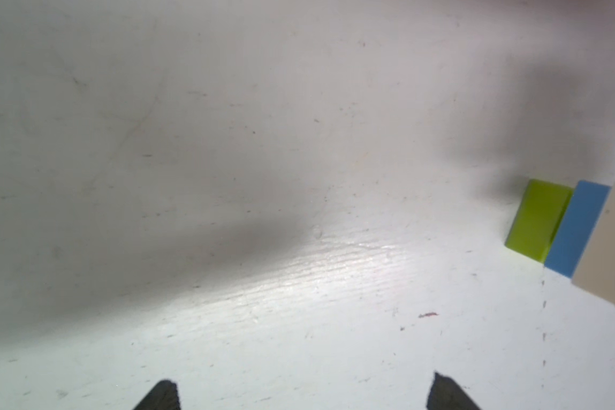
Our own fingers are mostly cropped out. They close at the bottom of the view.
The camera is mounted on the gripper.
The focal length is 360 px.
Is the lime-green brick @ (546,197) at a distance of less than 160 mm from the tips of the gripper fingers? Yep.
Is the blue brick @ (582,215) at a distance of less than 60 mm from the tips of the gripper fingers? Nope.
